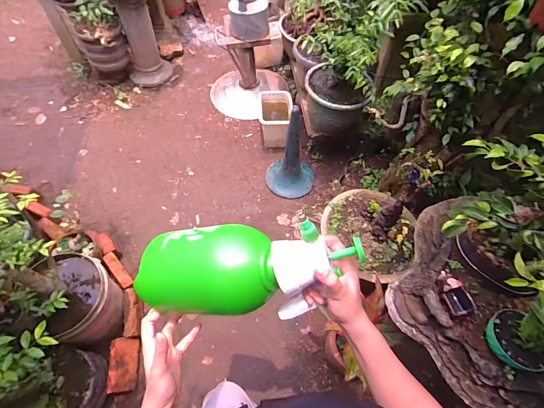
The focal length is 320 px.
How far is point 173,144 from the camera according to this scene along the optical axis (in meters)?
2.09

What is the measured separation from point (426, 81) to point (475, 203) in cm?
48.5

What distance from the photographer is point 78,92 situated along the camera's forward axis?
2283 mm

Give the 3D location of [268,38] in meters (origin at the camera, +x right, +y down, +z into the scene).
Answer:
(-0.019, -0.961, 1.842)

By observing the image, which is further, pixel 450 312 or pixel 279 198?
pixel 279 198

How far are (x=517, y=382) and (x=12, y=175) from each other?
1841 mm

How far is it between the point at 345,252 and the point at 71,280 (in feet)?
3.80

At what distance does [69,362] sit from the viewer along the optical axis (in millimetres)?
1179

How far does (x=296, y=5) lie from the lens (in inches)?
72.96

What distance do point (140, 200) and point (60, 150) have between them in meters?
0.70

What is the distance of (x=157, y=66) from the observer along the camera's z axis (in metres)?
2.42

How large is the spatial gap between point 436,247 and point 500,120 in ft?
1.80

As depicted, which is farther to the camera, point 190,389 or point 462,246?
point 190,389

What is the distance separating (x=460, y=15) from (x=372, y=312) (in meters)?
1.00

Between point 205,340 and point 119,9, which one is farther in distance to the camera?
point 119,9

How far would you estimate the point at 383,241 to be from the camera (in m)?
1.16

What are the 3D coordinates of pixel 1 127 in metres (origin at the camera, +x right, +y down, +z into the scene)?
(-1.751, -0.495, 2.067)

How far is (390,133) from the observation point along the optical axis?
1.62m

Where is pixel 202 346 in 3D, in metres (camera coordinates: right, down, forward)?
(-0.305, 0.629, 1.402)

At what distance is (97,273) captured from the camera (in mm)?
1201

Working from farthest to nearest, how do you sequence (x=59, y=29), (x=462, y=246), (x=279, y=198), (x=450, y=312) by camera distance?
(x=59, y=29) > (x=279, y=198) > (x=462, y=246) > (x=450, y=312)

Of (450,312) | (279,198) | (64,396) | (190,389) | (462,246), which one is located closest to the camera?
(450,312)

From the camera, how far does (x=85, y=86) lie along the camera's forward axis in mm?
2291
